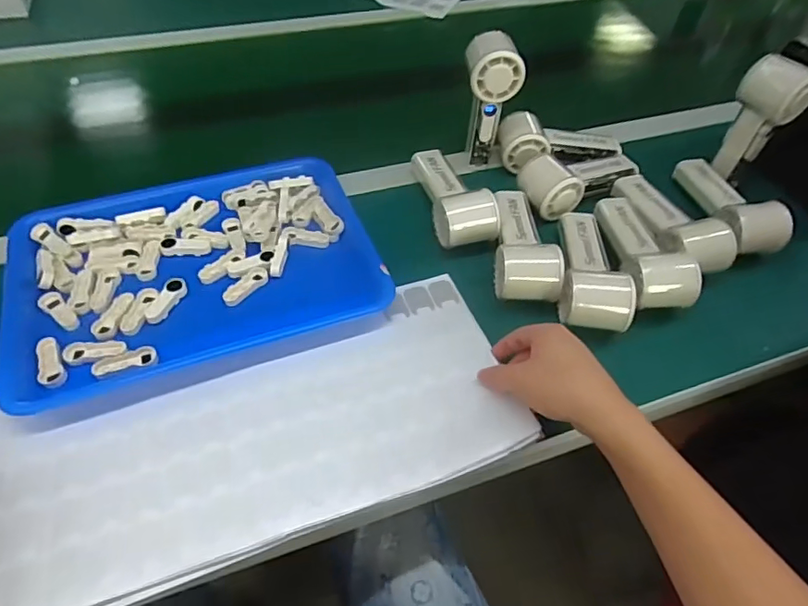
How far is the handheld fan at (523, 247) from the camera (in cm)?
54.9
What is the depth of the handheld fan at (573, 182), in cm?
62.0
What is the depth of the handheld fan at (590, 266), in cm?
52.6
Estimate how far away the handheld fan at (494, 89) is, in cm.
61.9
